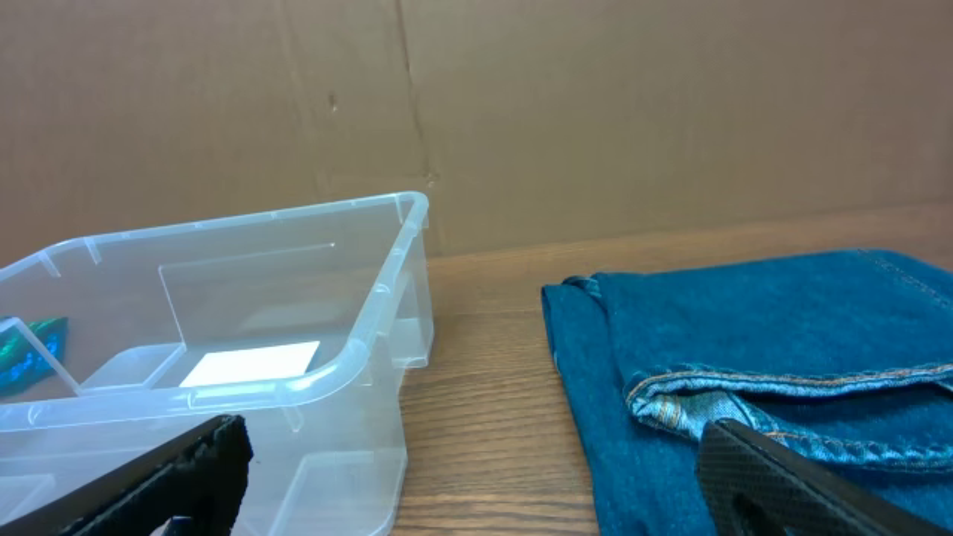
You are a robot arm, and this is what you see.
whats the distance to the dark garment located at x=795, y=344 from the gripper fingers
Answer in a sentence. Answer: The separation between the fingertips and the dark garment located at x=795, y=344 measures 30.4 centimeters.
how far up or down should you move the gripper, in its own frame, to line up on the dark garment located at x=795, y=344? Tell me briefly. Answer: You'd move 10.5 centimeters down.
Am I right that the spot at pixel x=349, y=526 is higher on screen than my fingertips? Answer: No.
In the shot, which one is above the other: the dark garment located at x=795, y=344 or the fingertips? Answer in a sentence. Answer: In the shot, the dark garment located at x=795, y=344 is above the fingertips.
